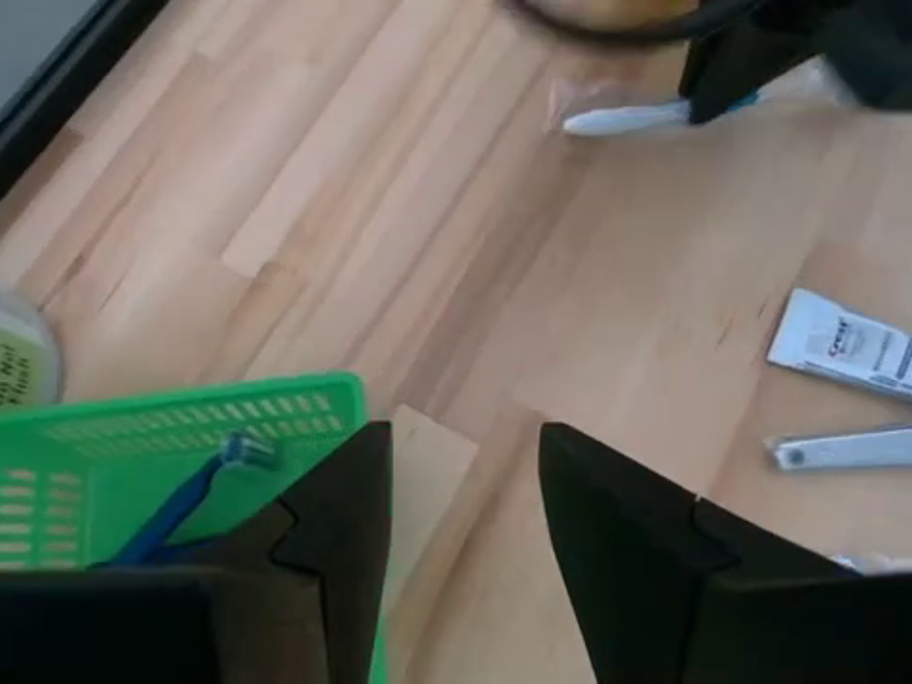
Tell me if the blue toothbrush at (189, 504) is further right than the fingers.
No

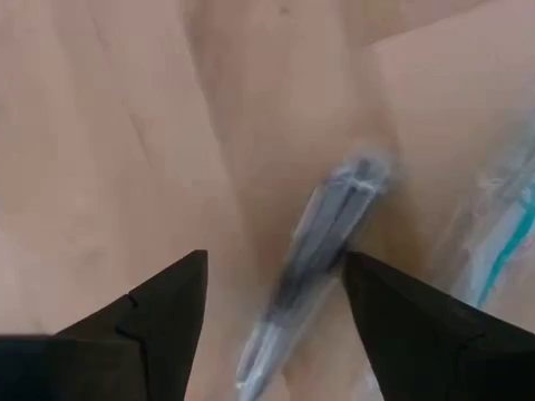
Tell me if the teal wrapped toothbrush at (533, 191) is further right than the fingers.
Yes

